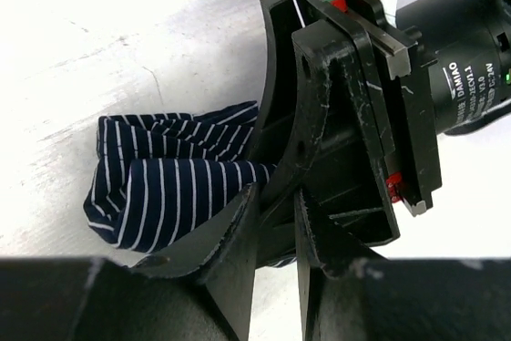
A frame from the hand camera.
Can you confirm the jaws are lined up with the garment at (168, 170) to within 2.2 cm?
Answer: no
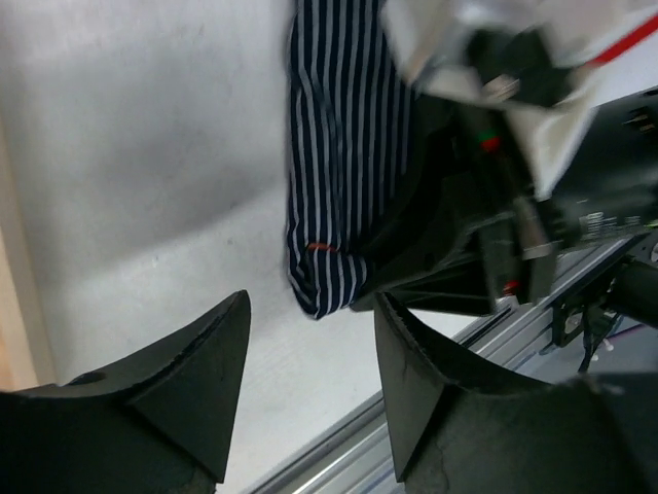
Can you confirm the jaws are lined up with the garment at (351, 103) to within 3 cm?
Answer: yes
